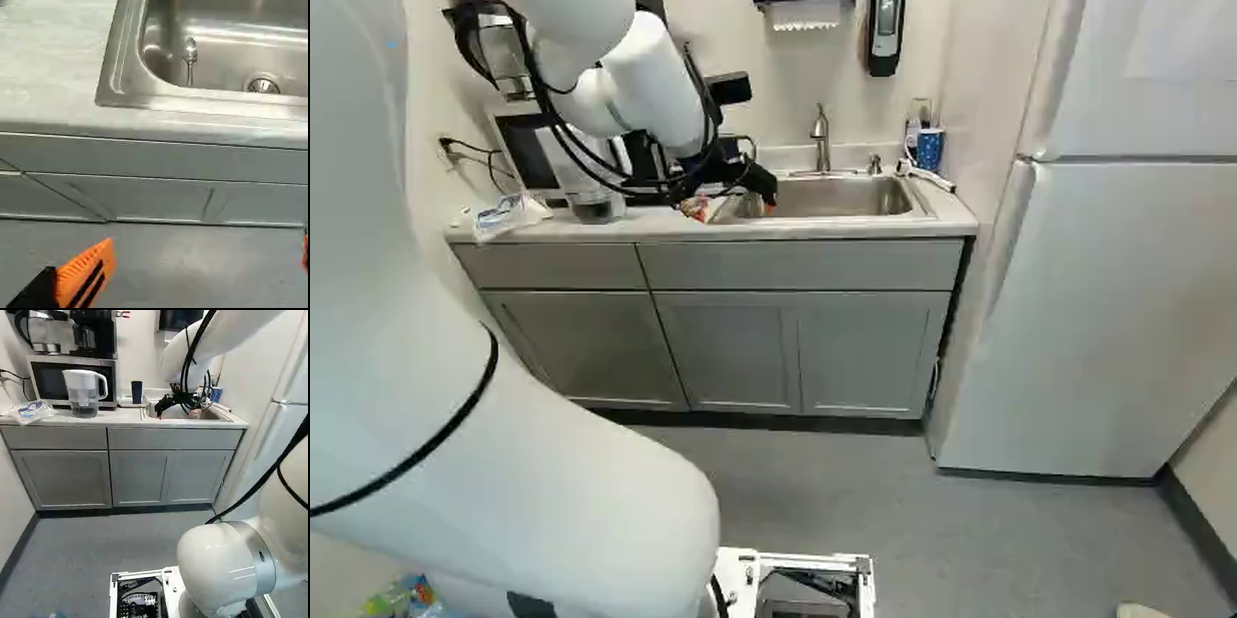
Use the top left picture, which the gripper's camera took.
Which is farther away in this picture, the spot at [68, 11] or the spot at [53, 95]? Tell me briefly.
Farther: the spot at [68, 11]
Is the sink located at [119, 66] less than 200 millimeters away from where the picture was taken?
no
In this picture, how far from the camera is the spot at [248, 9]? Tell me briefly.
I'd estimate 625 millimeters.
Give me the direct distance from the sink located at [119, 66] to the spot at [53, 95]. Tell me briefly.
My estimate is 97 millimeters.
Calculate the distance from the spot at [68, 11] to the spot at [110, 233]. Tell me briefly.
Approximately 858 millimeters.
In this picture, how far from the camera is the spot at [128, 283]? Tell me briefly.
Looks like 987 millimeters.
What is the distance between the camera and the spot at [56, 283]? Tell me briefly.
Maybe 132 millimeters.
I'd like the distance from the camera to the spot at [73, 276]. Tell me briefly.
Roughly 139 millimeters from the viewpoint.
